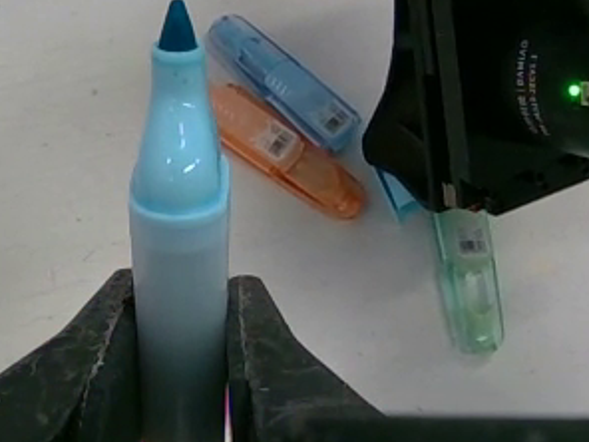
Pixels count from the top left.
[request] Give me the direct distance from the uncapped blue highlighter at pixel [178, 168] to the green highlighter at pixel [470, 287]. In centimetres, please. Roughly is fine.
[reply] Roughly 28 centimetres in a straight line.
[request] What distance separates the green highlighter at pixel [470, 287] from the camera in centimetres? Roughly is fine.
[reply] Looks like 36 centimetres.
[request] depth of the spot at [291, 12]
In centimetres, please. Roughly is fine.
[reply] I'd say 39 centimetres.
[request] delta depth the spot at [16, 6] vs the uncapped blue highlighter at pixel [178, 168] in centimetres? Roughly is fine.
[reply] It's 25 centimetres deeper.
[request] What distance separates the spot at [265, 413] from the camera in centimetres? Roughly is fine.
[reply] About 8 centimetres from the camera.
